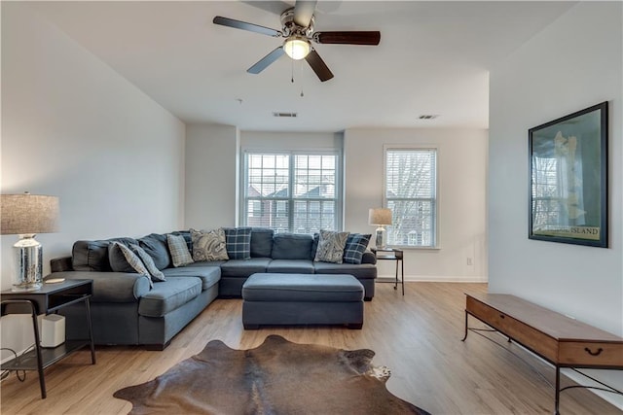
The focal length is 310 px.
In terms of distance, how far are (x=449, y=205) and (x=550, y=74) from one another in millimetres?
3229

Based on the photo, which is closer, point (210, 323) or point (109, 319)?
point (109, 319)

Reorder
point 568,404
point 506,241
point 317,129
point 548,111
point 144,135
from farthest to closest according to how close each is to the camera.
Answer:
point 317,129, point 144,135, point 506,241, point 548,111, point 568,404

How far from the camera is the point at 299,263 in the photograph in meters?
4.41

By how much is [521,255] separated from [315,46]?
265cm

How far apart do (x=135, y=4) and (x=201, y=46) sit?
0.62 meters

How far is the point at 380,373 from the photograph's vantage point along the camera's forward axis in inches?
90.0

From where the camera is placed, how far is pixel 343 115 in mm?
4738

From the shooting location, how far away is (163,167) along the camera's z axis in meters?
4.65

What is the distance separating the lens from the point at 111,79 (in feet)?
10.8

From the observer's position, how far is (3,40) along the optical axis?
213 centimetres

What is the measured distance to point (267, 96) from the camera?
401 cm

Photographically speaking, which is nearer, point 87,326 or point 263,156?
point 87,326

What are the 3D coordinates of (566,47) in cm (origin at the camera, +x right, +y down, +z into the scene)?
(191, -121, 230)

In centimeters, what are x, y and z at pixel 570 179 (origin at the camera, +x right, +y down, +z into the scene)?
(188, -20, 223)

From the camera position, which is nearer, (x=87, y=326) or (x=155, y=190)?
(x=87, y=326)

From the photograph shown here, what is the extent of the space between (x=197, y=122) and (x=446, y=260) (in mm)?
5015

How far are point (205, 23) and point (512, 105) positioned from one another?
111 inches

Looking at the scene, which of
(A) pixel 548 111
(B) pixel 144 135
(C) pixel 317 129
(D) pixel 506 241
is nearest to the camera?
(A) pixel 548 111

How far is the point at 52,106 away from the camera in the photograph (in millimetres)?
2555

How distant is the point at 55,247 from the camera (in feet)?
8.72

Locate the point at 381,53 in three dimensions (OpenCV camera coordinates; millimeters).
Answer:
(653, -1444, 2883)

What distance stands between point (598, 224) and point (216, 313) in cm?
359
